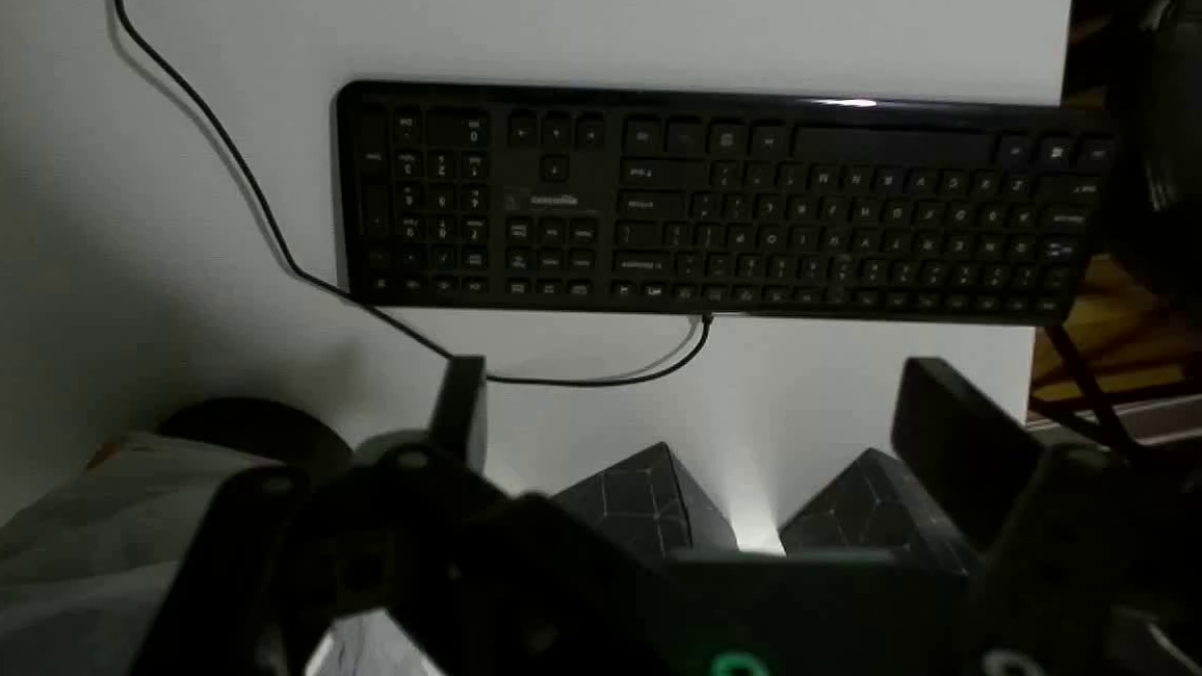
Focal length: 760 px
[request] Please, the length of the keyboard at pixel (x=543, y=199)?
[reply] 44.3 centimetres
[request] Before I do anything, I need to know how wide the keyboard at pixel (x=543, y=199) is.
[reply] 13.3 centimetres
